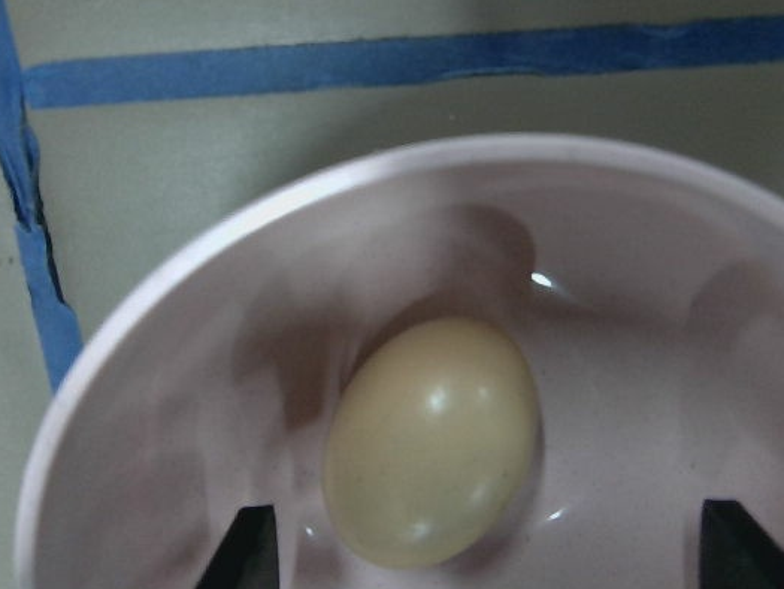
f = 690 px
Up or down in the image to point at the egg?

up

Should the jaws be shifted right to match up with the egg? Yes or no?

No

